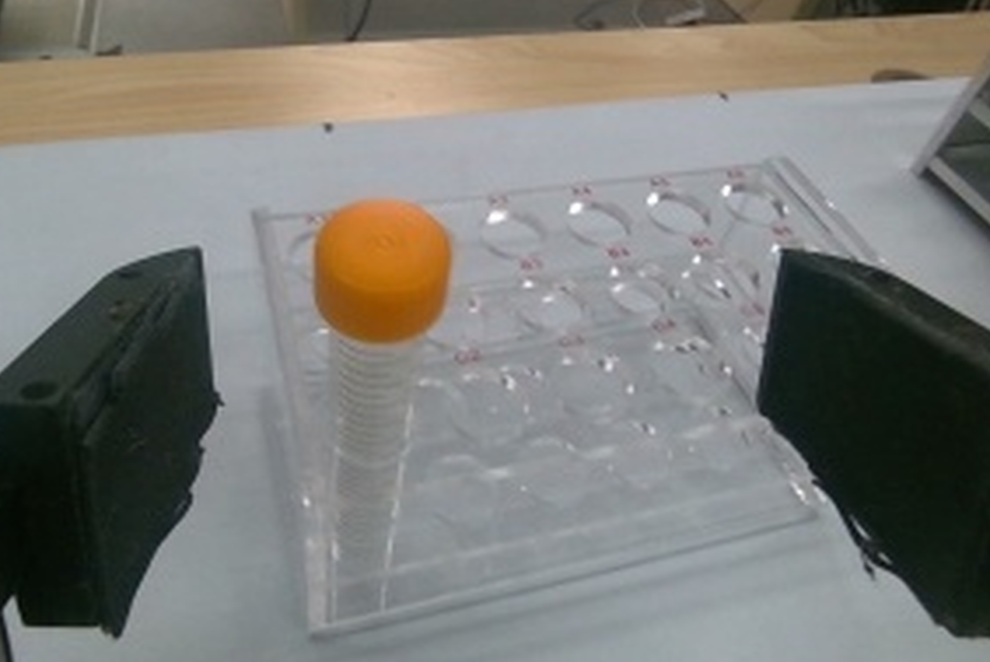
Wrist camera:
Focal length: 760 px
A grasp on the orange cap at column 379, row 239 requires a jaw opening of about 2 cm.
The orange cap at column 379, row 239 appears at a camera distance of 11 cm.
